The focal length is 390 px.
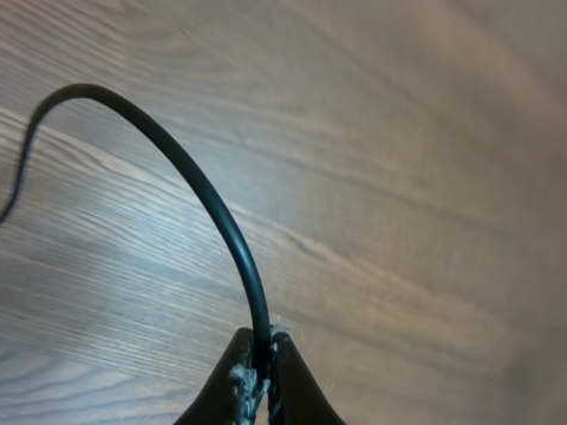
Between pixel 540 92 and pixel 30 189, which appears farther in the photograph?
pixel 540 92

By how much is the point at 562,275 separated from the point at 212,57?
0.601m

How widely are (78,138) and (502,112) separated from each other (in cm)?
53.8

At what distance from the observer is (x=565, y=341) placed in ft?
1.945

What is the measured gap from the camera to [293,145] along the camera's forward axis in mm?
385

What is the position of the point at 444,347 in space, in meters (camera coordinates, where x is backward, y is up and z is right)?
(-0.473, -0.165, 0.196)

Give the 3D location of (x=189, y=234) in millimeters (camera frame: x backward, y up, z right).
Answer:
(-332, -19, -82)

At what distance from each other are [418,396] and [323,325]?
164 millimetres

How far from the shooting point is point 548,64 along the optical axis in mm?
589

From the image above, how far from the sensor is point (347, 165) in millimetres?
416

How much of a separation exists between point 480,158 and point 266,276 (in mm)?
344

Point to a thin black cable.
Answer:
(208,194)

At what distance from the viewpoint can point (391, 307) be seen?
1.432ft

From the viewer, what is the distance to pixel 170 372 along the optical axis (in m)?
0.320

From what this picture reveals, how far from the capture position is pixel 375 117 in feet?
1.432

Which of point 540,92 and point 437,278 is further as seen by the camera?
point 540,92

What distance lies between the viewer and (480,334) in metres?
0.503

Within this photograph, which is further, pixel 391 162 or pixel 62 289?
pixel 391 162
